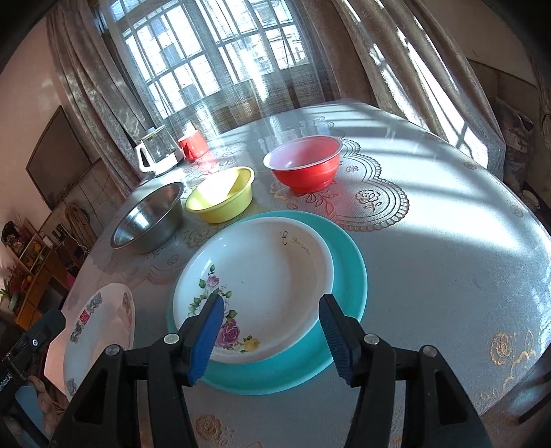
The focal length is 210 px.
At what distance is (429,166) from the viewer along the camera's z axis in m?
0.25

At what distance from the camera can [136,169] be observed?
985mm

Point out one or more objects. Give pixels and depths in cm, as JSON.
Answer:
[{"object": "teal plate", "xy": [348, 262], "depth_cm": 18.0}, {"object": "white rose plate", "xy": [255, 286], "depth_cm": 19.7}, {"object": "table", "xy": [448, 258], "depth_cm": 15.0}]

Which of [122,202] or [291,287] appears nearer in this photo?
[291,287]

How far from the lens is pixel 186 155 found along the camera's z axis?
2.056 ft

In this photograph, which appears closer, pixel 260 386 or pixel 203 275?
pixel 260 386

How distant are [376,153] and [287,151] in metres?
0.16

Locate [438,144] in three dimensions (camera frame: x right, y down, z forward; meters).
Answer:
(0.328, -0.189, 0.283)

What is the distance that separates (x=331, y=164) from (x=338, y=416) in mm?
265

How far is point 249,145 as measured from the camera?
1.785 ft

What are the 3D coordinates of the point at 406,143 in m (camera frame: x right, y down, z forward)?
(0.262, -0.188, 0.314)

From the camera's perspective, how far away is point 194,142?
59.3cm

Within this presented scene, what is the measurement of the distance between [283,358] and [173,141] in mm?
809

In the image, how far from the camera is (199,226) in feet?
1.07

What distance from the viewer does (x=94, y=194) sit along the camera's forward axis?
4.130 feet

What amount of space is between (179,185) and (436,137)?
0.53 metres

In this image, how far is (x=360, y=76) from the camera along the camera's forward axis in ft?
2.27

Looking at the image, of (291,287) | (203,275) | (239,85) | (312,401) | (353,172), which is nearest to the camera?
(312,401)
